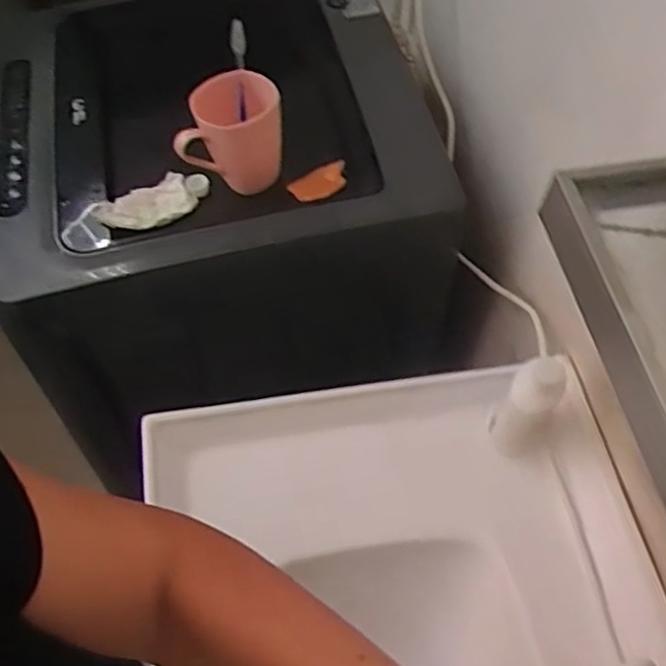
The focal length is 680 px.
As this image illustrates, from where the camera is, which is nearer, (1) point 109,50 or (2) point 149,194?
(2) point 149,194

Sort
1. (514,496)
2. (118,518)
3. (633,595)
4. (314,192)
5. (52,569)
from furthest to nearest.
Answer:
1. (314,192)
2. (514,496)
3. (633,595)
4. (118,518)
5. (52,569)

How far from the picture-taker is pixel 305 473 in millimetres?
693

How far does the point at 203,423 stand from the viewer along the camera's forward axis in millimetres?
699

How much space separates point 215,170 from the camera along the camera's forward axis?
742mm

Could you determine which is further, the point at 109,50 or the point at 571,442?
the point at 109,50

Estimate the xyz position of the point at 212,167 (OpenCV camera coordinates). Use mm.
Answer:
(-130, -179, 739)

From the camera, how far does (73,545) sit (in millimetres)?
318

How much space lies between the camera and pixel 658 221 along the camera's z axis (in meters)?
0.54

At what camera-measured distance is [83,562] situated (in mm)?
319

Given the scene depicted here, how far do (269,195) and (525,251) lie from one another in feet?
1.27

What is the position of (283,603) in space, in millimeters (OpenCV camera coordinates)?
(-26, 140, 355)

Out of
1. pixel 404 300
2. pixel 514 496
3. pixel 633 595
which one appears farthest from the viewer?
pixel 404 300

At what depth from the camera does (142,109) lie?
1233 mm

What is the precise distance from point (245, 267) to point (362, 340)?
0.21m

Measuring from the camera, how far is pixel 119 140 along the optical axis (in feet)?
4.26

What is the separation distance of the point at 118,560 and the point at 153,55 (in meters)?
0.98

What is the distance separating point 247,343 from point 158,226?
0.19m

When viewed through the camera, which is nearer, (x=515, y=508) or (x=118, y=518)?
(x=118, y=518)

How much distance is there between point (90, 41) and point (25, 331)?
580 mm

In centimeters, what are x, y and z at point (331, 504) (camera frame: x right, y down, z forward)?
(-0.2, 17.1, 68.4)

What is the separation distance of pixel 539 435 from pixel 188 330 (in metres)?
0.41

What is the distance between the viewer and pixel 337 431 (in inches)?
28.13
